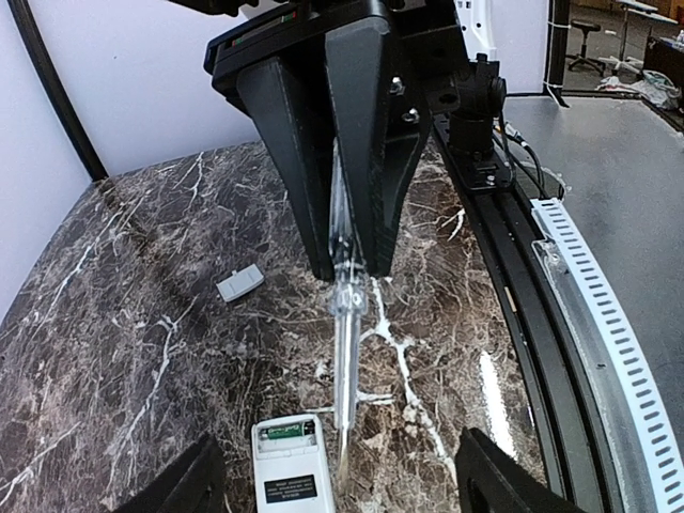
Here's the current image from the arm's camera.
**Is the breadth of the small flat white cover plate at (241, 282) smaller than 9 cm? True or false?**
True

**Can you tell how far the small flat white cover plate at (241, 282) is from the camera (centimeters)? Leave out the unit.**
38.6

